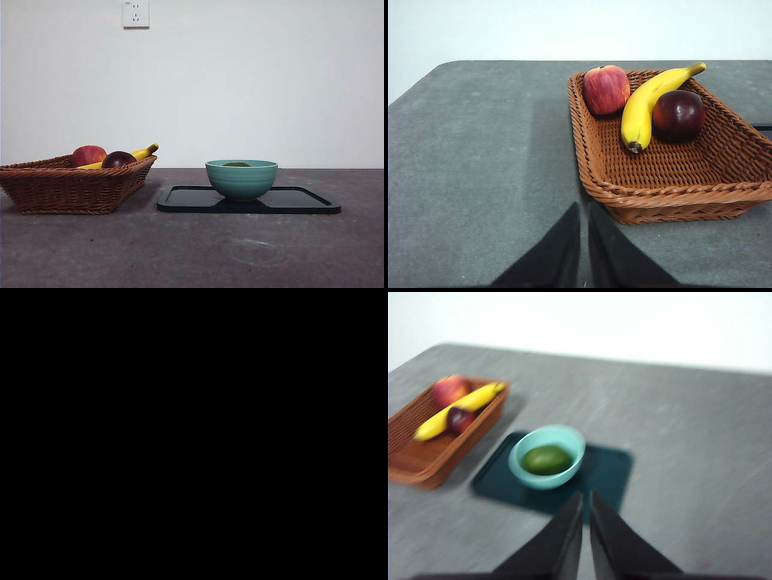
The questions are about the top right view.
Judging by depth only, is pixel (535, 19) nearer to the viewer than the red apple at (605, 89)? True or false? false
Which is at a greater distance from the camera, pixel (740, 174) or the dark purple-brown fruit at (677, 115)? the dark purple-brown fruit at (677, 115)
From the camera, how far is the banana at (647, 104)? No need to be exact. 372 mm
